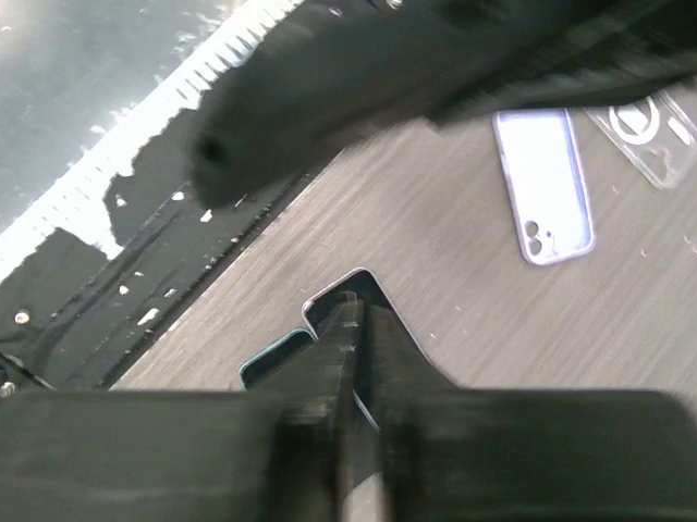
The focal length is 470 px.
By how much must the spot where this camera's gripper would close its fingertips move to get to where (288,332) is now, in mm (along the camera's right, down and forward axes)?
(-56, 44, 258)

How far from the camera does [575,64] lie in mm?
127

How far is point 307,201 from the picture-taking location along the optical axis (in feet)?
1.34

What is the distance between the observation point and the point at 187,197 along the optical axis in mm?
391

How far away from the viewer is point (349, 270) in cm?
41.5

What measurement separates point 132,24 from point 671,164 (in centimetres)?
52.2

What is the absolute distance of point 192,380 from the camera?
0.40m

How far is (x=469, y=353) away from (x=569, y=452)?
0.42m

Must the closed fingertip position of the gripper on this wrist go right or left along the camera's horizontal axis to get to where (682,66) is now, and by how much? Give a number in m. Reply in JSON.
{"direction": "right", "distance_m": 0.075}

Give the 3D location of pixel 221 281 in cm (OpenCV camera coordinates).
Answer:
(-10.5, 1.7, 39.9)

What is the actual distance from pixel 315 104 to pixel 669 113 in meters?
0.52

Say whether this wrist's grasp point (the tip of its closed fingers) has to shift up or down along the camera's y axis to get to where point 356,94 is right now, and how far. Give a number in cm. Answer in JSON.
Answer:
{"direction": "up", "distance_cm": 4.8}

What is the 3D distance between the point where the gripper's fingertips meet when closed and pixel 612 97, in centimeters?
11.4

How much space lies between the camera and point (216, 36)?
390 mm

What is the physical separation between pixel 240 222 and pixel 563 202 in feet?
1.00

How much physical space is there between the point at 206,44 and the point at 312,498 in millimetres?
400

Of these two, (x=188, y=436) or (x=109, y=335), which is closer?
(x=188, y=436)

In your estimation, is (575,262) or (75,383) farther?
(575,262)

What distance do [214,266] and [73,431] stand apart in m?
0.38

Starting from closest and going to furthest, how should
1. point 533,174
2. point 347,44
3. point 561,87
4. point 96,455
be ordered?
point 96,455, point 347,44, point 561,87, point 533,174

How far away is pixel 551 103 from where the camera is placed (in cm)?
16.4

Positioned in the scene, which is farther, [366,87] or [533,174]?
[533,174]

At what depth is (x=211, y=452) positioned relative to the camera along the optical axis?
36mm

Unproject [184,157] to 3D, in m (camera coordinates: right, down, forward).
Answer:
(-0.132, -0.084, 0.388)

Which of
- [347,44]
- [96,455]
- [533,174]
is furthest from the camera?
[533,174]

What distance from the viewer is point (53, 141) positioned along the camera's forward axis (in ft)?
1.22

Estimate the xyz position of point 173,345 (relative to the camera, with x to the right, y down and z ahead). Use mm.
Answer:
(-143, 69, 393)
